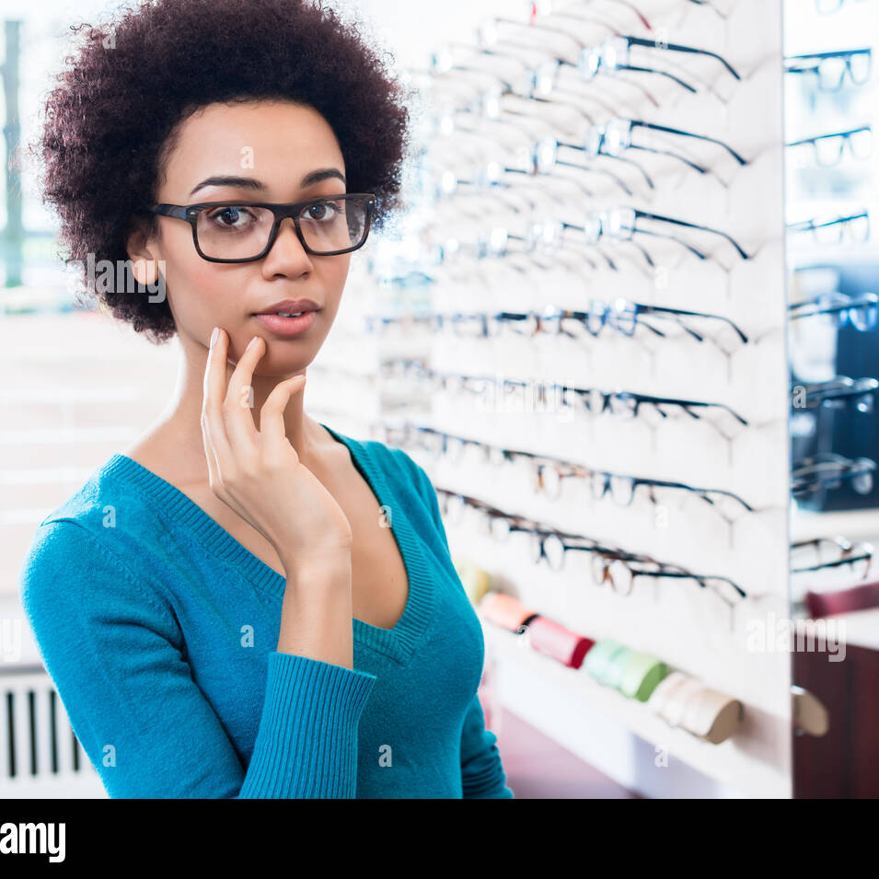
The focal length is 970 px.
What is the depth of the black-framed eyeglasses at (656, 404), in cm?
119.7
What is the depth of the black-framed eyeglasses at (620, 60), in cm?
114.6
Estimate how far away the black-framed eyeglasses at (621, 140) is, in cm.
116.0
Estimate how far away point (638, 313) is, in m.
1.21
